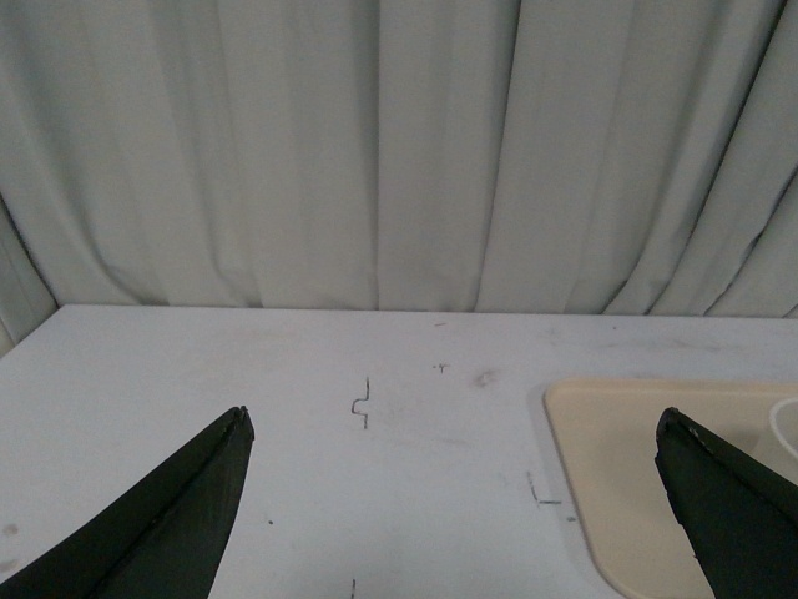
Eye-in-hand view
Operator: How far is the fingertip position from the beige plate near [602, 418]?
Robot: 40.6 cm
